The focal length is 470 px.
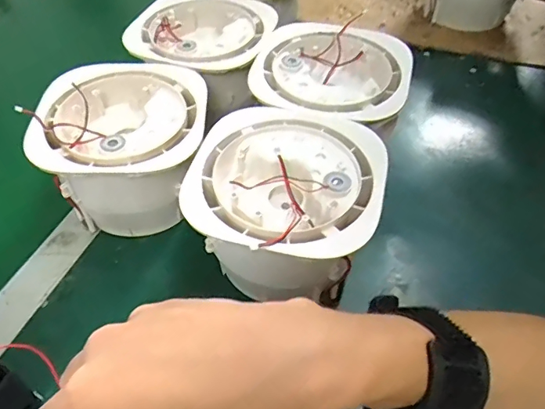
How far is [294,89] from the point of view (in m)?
0.418

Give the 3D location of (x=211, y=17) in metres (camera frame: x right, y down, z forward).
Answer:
(-0.068, -0.207, 0.519)

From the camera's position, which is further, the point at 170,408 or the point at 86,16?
the point at 86,16

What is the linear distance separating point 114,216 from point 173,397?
10.09 inches

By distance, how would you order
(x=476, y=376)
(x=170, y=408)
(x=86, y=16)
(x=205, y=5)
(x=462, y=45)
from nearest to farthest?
(x=170, y=408), (x=476, y=376), (x=205, y=5), (x=462, y=45), (x=86, y=16)

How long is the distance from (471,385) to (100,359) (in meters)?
0.162

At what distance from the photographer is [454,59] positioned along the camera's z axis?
0.640 meters

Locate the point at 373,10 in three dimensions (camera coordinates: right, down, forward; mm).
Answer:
(152, -294, 716)

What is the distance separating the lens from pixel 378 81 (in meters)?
0.456

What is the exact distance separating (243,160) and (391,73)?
0.558 feet

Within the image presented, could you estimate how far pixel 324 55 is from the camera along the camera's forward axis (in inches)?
18.60

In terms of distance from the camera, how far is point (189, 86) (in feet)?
1.363

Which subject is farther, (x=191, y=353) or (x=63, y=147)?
(x=63, y=147)

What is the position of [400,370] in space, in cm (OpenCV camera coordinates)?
(5.3, 6.9, 19.5)

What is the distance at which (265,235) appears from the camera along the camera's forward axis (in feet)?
1.028

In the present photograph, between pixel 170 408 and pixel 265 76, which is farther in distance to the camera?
pixel 265 76

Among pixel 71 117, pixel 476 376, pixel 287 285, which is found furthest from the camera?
pixel 71 117

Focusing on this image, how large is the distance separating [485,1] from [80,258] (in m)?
0.680

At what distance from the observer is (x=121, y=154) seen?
361mm

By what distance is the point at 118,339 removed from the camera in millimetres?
193

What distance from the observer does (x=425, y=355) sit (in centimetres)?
20.7

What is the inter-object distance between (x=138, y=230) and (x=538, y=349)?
30.8 cm

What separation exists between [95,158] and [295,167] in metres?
0.153
